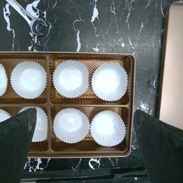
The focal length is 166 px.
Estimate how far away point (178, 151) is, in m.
0.078
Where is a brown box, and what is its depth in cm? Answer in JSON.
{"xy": [46, 54], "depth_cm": 29.8}
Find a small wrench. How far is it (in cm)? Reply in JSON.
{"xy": [28, 17], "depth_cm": 33.2}
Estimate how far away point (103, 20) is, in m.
0.338
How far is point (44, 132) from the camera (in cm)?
33.5
